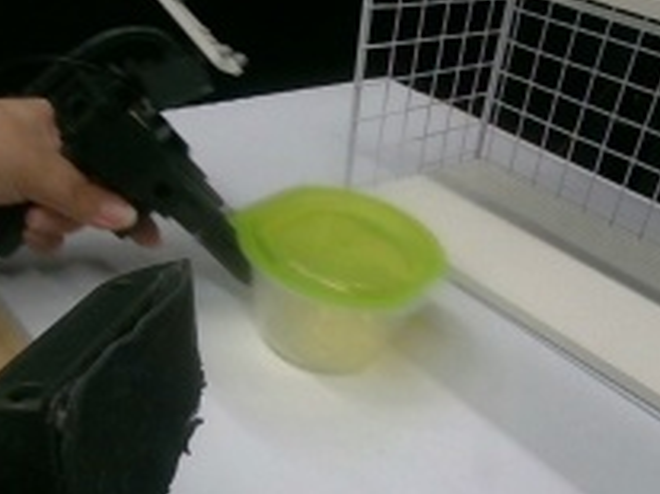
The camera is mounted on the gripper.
Input: I want to know how far the blurred tub at (339,278) is from the camera.
Output: approximately 34.0 cm
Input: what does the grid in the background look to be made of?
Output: white-coated metal wire
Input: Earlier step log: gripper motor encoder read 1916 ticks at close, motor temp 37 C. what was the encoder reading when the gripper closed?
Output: The encoder read 1916 ticks at close.
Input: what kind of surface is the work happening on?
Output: It's a plain white tabletop.
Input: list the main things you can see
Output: lidded container, hand, black gripper parts, wire grid panels, white board
